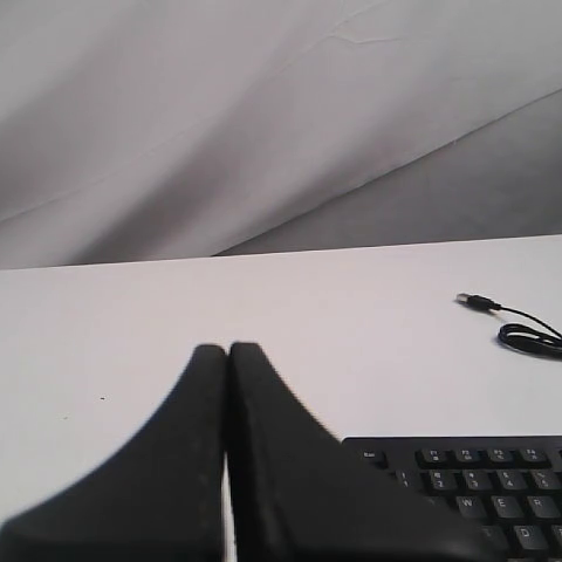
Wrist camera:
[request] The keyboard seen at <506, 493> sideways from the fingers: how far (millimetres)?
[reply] About 138 millimetres to the right, I think.
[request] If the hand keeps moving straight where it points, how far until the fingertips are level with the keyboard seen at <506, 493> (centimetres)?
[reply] It's 12.6 centimetres.
